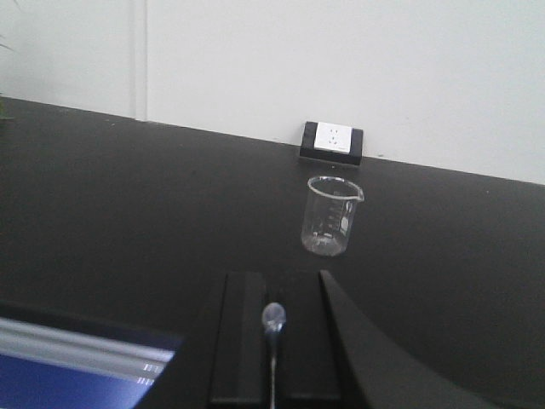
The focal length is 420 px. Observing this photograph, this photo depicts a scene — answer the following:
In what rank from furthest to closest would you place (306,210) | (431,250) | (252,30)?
(252,30) > (431,250) > (306,210)

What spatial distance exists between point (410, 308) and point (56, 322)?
1.318 feet

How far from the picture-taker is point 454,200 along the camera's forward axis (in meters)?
0.874

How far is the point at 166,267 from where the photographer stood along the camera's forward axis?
0.541 m

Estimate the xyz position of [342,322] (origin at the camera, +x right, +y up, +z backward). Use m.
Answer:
(0.016, -0.029, -0.092)

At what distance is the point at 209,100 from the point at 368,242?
61.9 cm

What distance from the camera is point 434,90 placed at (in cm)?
101.0

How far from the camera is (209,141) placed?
1047mm

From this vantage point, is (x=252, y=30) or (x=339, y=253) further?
(x=252, y=30)

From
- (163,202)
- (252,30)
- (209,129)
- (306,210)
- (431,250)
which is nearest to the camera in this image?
(306,210)

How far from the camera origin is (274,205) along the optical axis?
0.750 m

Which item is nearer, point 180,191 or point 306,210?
point 306,210

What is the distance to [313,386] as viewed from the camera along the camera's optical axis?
0.077 meters

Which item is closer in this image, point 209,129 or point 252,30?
point 252,30

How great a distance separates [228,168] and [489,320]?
56.2 cm

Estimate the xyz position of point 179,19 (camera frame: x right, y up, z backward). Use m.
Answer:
(-0.224, 0.418, -1.026)

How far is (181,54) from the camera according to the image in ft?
3.466

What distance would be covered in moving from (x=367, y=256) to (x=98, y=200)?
1.440ft

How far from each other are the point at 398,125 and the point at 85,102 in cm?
82.5

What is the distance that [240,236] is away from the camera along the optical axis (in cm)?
63.4

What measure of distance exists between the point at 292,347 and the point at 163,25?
3.538 ft

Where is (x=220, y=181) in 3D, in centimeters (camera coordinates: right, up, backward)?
(-10.1, 2.0, -82.9)

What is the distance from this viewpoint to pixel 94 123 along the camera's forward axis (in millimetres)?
1066
